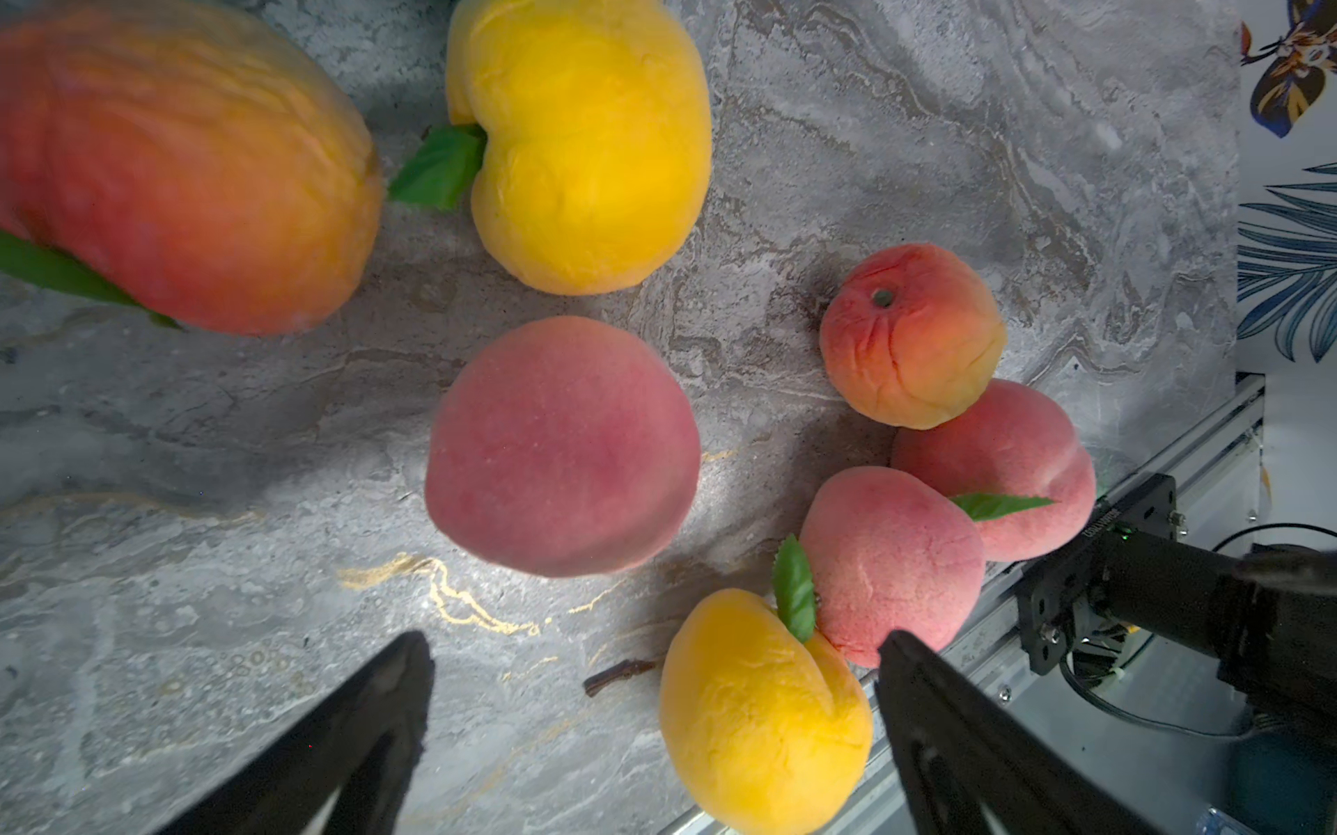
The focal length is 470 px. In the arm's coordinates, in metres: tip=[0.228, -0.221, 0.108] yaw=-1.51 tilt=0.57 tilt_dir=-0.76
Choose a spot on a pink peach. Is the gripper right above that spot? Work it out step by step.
Pink peach: pixel (563, 445)
Spot straight below the gripper: (607, 586)
Error right in the picture ≈ -0.012 m
Error up in the picture ≈ 0.038 m
Picture right, in the arm's axes = (cos(yaw), sin(yaw)) = (cos(-1.51), sin(-1.51)) = (0.061, -0.998)
Picture up, in the arm's axes = (-sin(yaw), cos(yaw)) = (0.998, 0.061)
Move = error right × picture right + error up × picture up = -0.012 × (0.061, -0.998) + 0.038 × (0.998, 0.061) = (0.037, 0.014) m
Target = tip + move = (0.228, -0.221) + (0.037, 0.014) = (0.265, -0.207) m
Distance to move = √(0.037² + 0.014²) = 0.040 m
Lined up (within 0.02 m)? 0.040 ≥ 0.02, so no
